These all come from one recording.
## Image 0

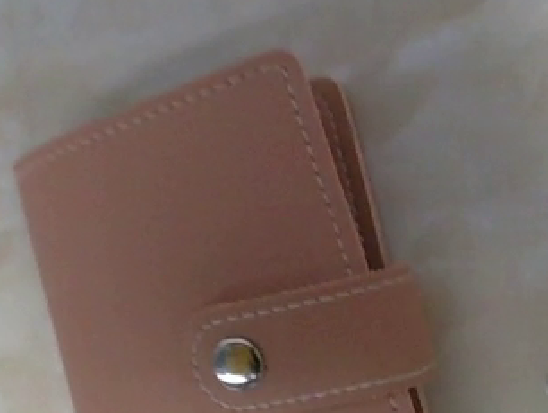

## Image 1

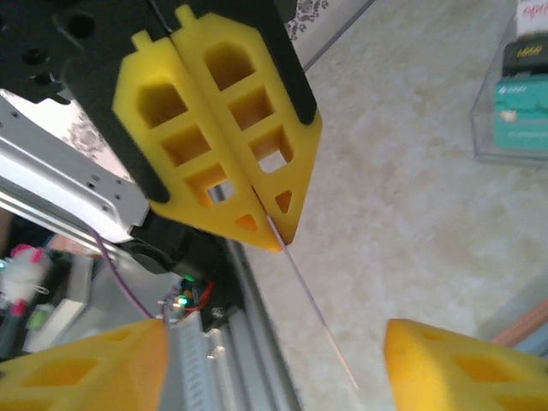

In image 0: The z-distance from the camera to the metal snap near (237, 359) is 12.6 centimetres.
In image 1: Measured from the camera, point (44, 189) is 33.4 centimetres away.
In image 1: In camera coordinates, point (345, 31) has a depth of 62.6 centimetres.
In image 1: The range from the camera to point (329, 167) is 44.9 centimetres.
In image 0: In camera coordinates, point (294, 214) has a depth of 12.8 centimetres.
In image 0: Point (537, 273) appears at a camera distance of 13.2 centimetres.
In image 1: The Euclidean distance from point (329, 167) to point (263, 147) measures 36.2 centimetres.
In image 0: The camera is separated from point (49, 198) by 14.7 centimetres.
